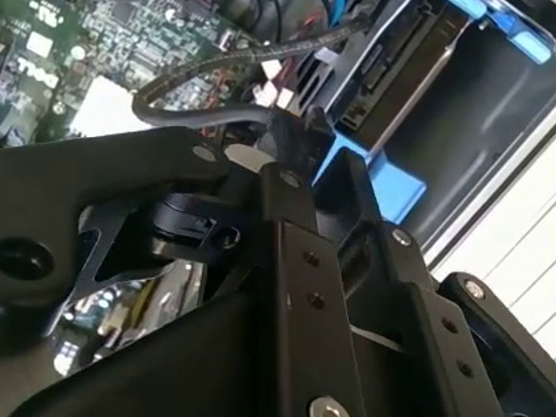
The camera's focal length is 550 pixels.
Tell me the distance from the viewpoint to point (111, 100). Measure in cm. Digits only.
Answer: 34.9
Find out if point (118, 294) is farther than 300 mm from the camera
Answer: yep
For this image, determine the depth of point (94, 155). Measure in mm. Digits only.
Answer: 96
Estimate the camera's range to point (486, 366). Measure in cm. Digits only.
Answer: 10.9
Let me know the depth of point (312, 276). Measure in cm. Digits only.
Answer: 9.1
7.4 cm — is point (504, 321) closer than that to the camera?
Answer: nope
